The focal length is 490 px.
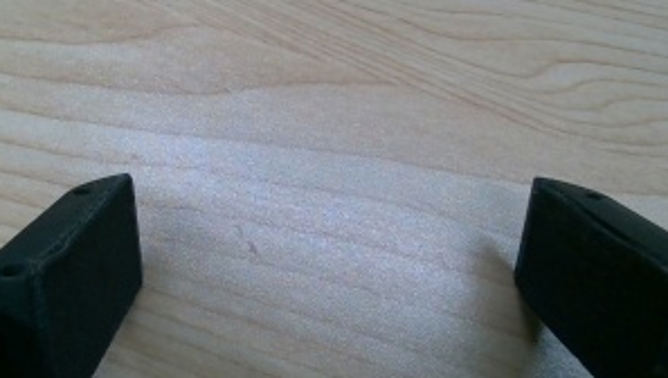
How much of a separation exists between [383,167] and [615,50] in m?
0.08

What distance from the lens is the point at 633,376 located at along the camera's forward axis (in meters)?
0.07

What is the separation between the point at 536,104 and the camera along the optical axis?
0.13m

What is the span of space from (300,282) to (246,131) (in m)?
0.04

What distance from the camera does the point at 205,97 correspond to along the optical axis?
120 millimetres

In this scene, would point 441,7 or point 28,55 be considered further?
point 441,7

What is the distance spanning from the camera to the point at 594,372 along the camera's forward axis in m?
0.08

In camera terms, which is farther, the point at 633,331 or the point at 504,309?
the point at 504,309

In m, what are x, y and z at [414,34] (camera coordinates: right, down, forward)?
(0.022, -0.042, 0.136)

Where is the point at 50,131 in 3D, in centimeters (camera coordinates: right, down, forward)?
(-6.9, -1.4, 11.2)

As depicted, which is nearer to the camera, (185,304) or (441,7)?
(185,304)

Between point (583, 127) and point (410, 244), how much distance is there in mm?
56

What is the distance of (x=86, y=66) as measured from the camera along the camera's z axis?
12.1cm

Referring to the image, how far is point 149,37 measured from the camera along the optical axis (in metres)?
0.13

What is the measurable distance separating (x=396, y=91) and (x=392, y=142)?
0.052 feet

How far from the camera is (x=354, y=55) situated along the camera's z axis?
0.13m

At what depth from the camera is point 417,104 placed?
12.5 cm

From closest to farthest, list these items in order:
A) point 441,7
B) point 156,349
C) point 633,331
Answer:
point 633,331 → point 156,349 → point 441,7

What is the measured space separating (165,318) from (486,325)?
0.212 ft

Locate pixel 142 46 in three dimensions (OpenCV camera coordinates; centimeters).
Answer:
(-5.1, -3.8, 12.6)

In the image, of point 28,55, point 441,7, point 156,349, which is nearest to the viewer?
point 156,349

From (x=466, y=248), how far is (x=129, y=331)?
0.07m

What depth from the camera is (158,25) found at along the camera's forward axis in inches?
5.12
